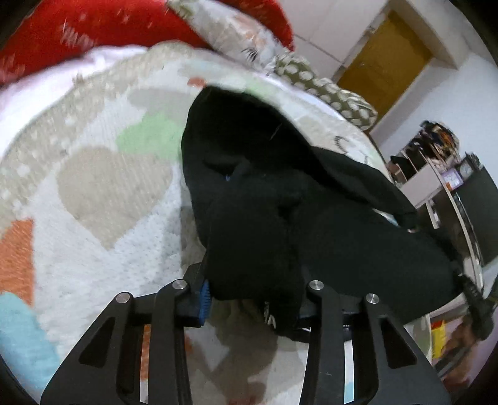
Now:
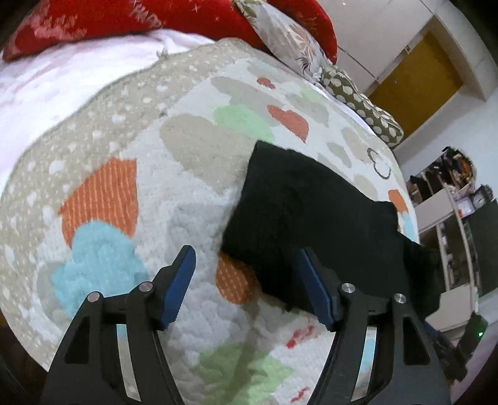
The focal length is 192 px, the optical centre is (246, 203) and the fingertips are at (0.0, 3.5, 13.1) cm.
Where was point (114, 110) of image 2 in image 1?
[21, 160]
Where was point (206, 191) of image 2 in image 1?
[94, 246]
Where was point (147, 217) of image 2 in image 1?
[43, 283]
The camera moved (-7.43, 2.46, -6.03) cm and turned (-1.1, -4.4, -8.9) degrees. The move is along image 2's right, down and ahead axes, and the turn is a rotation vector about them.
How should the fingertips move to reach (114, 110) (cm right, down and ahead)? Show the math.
Match in image 1: (21, 160)
Lens distortion: too large to triangulate
Depth ≈ 17.1 cm
Right of the camera ≈ -16.0 cm
Down from the camera ≈ -11.3 cm
Offset = (right, down, depth) - fingertips = (-16.0, -11.3, 17.1) - (0.0, 3.5, 13.1) = (-16.0, -14.8, 4.0) cm
Is that point where the fingertips would close? no
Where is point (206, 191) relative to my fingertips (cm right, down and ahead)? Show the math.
Match in image 1: (94, 246)
Lens distortion: too large to triangulate
Depth ≈ 18.2 cm
Right of the camera = (x - centre x) · depth / focal length = (206 - 246) · 18.2 / 192 = -3.8 cm
Down from the camera = (y - centre y) · depth / focal length = (191 - 203) · 18.2 / 192 = -1.1 cm
Offset = (right, down, depth) - fingertips = (-3.8, -1.1, 18.2) - (0.0, 3.5, 13.1) = (-3.8, -4.6, 5.1) cm
Is that point where the fingertips would close? no
